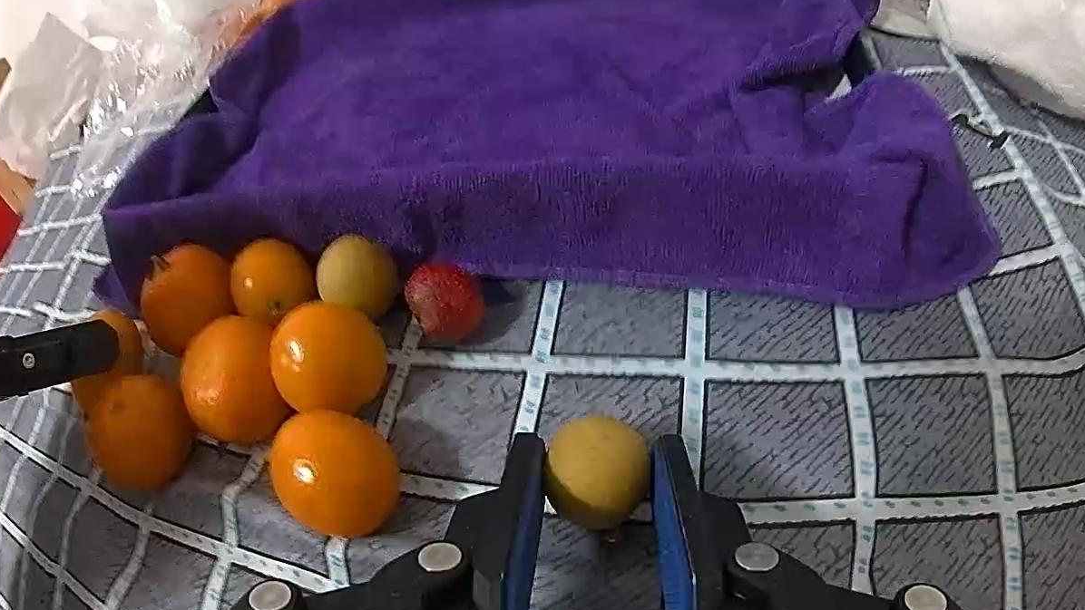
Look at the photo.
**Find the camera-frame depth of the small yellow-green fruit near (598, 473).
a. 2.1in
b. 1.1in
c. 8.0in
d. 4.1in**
d.

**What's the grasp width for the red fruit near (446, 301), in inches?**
1.0in

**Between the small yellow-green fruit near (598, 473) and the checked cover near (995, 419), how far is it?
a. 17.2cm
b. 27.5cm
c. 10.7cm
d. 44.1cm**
c.

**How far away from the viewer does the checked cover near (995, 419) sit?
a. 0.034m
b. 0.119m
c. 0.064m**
b.

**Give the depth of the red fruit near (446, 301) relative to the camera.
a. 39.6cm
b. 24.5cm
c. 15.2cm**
c.

